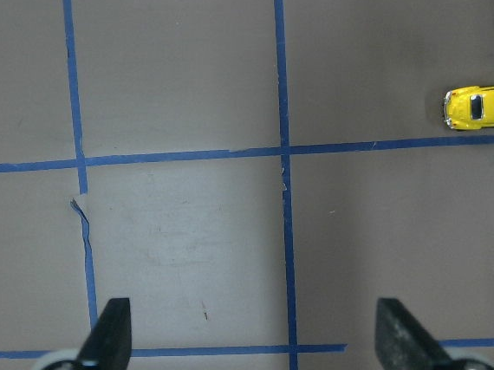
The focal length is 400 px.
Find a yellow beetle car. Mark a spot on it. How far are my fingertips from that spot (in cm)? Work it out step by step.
Where the fingertips would meet: pixel (250, 307), depth ≈ 16.0 cm
Yellow beetle car: pixel (468, 105), depth ≈ 42.5 cm
Forward = object depth - fingertip depth = 42.5 - 16.0 = 26.5 cm
Right of the fingertips ≈ 25.2 cm
Down from the fingertips ≈ -11.8 cm
Distance = √(forward² + right² + down²) = √(26.5² + 25.2² + (-11.8)²) = 38.4 cm
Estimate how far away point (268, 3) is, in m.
0.46
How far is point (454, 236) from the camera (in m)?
0.47
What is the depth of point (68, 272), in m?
0.50
